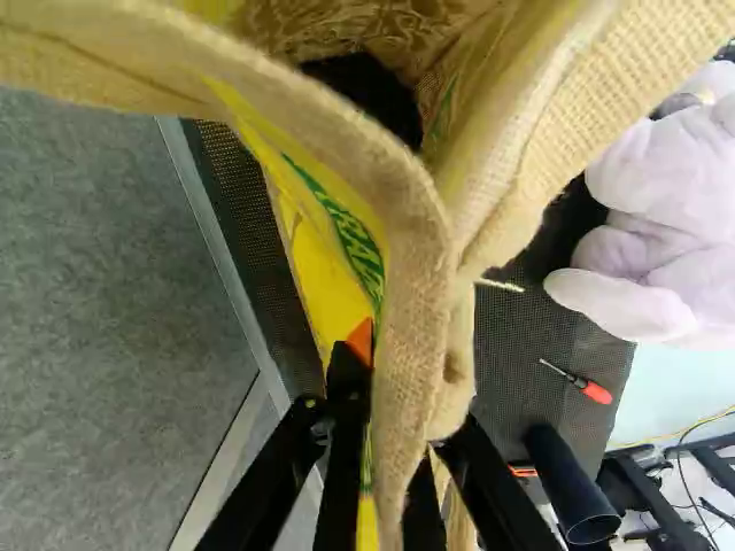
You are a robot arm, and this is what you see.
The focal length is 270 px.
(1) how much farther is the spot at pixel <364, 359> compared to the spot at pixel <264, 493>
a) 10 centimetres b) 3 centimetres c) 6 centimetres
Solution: c
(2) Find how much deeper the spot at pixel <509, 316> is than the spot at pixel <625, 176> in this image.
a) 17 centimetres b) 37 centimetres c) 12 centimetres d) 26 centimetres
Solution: a
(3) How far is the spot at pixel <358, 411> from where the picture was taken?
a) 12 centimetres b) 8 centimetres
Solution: a
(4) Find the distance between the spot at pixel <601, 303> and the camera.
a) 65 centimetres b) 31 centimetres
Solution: b
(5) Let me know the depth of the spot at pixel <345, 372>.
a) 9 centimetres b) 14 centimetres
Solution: b
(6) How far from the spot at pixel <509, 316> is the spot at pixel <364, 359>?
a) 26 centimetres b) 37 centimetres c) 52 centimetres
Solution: b
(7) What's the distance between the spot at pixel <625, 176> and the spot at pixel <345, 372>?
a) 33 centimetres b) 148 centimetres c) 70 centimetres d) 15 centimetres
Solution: a
